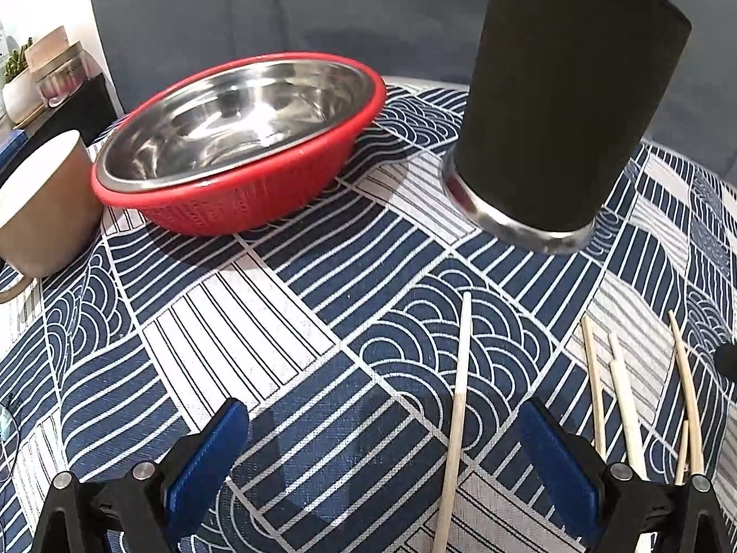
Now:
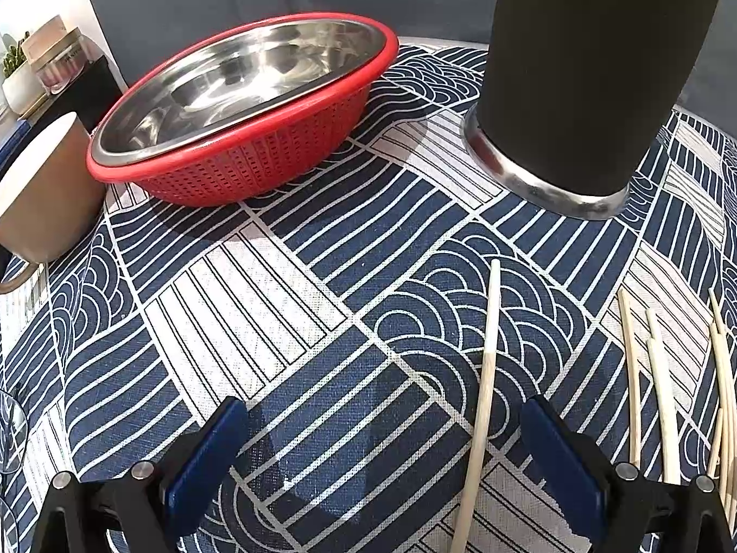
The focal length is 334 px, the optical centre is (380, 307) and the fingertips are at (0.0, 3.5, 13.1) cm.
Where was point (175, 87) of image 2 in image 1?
[175, 115]
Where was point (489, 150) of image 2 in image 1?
[464, 191]
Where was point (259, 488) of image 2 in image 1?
[255, 498]
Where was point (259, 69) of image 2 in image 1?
[255, 104]
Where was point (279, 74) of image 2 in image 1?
[274, 111]
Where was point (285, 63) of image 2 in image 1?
[279, 100]
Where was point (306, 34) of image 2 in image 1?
[301, 74]
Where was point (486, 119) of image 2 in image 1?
[462, 161]
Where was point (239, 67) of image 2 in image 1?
[236, 101]
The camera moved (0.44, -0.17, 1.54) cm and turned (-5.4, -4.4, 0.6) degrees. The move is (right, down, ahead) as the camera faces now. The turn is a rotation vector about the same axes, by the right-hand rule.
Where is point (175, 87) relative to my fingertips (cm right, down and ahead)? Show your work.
In image 1: (175, 115)
Lens distortion: too large to triangulate
Depth by eye ≈ 15.7 cm
Right of the camera ≈ -13.9 cm
Down from the camera ≈ -14.8 cm
Offset = (right, down, depth) − fingertips = (-13.9, -14.8, 15.7) − (0.0, 3.5, 13.1) = (-13.9, -18.3, 2.6) cm
Between the fingers? no
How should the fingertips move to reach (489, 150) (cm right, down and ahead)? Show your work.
In image 1: (464, 191)
Lens distortion: too large to triangulate
Depth by eye ≈ 16.4 cm
Right of the camera ≈ 6.1 cm
Down from the camera ≈ -8.7 cm
Offset = (right, down, depth) − fingertips = (6.1, -8.7, 16.4) − (0.0, 3.5, 13.1) = (6.1, -12.2, 3.3) cm
Between the fingers? no
